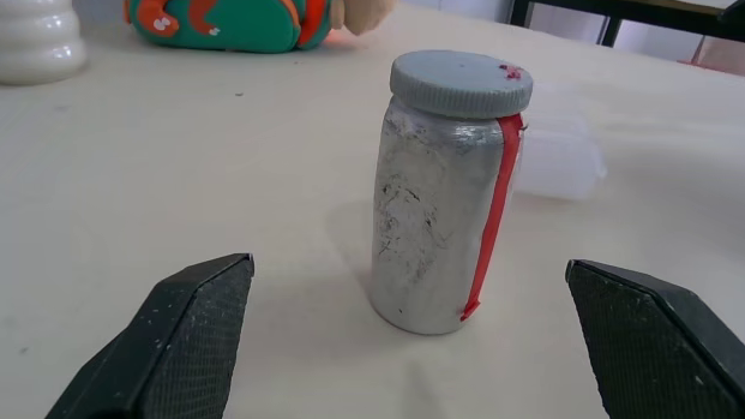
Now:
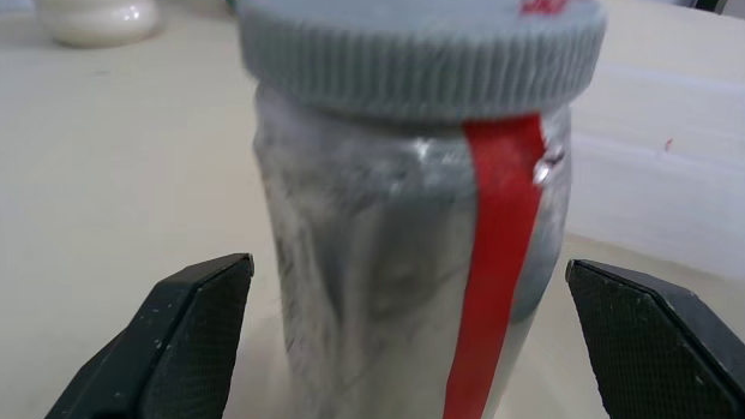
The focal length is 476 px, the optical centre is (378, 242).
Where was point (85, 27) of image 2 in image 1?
[22, 67]
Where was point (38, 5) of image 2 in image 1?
out of view
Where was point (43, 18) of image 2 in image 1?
out of view
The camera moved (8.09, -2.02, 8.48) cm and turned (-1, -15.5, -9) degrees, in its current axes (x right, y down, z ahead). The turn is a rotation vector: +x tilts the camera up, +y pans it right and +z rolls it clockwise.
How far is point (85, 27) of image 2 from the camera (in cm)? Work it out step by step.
In image 1: (22, 67)
Lens distortion: small
Corrected for the turn = (22, 67) rotated by (1, 15.5, 9) degrees = (217, 44)
Parallax in x = 217 - 85 = 132 px
Pixels from centre = 217 - 378 = -161 px
Depth = (focal length · move right - pixels from centre · move ahead) / parallax = (476 · 8.09 - (-161) · 8.48) / 132 = (3850.84 - (-1365.28)) / 132 = 5216.12 / 132 = 39.5 cm
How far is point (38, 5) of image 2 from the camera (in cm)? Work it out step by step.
In image 1: out of view, so can't triangulate
Depth by eye ≈ 38.5 cm
